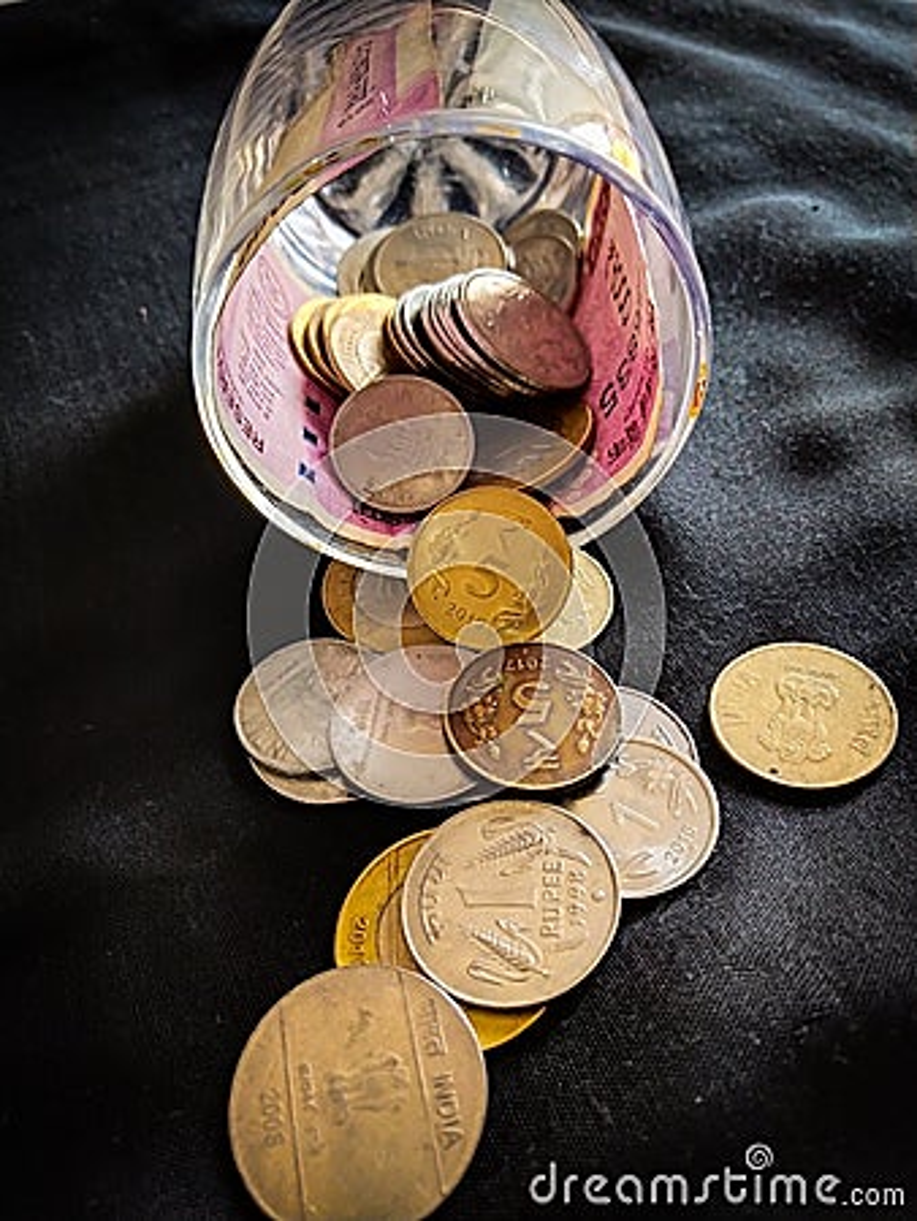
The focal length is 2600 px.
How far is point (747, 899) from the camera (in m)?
0.349
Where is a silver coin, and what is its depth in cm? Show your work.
Position in the image: (652, 818)
Edge pixels: (633, 739), (671, 888)
Size in the image = sqrt((671 - 633)^2 + (888 - 739)^2) = 154 px
Actual size ≈ 2.1 cm
Distance = focal length * actual size / size in the image = 2600 * 2.1 / 154 = 35.5 cm
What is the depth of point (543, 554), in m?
0.372
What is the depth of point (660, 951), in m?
0.345
